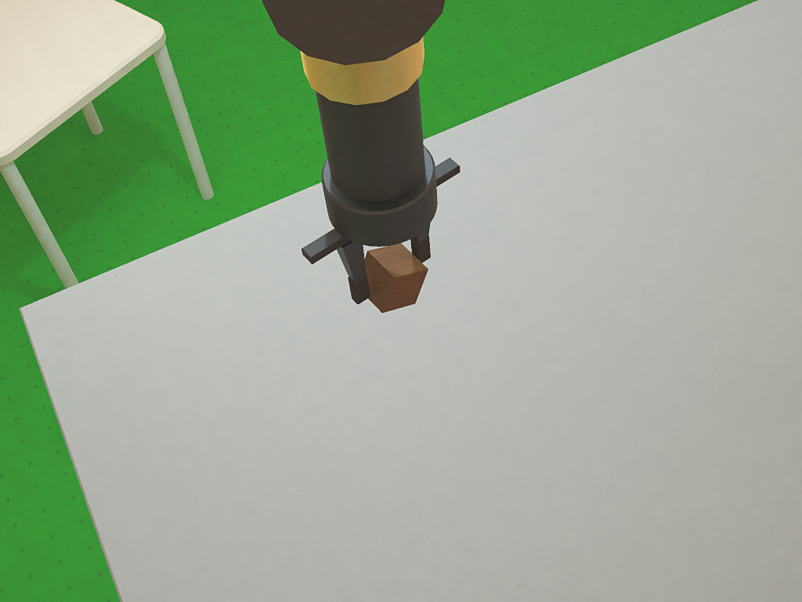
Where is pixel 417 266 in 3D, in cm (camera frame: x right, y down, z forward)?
(1.0, -2.0, 59.8)

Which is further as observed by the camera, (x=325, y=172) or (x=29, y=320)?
(x=29, y=320)

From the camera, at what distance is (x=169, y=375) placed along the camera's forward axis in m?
0.881

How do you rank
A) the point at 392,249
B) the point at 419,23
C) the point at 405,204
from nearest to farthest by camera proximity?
the point at 419,23, the point at 405,204, the point at 392,249

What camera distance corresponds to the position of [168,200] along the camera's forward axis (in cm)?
228.6

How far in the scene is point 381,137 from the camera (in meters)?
0.479

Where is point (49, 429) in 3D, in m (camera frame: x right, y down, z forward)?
(-0.681, 0.250, 1.942)

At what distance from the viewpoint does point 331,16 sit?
402 millimetres

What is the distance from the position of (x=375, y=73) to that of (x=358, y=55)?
0.025 meters

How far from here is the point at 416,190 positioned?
0.521 m

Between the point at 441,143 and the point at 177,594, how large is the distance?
1.685 feet

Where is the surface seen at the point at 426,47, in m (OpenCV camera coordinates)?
(0.065, -0.643, 2.541)

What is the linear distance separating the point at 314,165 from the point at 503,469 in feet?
5.271

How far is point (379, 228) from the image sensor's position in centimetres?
52.3

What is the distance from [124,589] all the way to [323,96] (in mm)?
468

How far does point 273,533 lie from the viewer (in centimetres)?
78.5

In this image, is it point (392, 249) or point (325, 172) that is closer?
point (325, 172)

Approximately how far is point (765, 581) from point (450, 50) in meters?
1.983

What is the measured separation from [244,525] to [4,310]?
5.006ft

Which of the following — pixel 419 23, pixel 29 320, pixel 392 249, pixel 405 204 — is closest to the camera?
pixel 419 23

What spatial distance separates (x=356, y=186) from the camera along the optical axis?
50.8 centimetres

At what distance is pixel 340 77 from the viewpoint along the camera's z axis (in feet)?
1.465

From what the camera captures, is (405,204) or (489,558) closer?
(405,204)
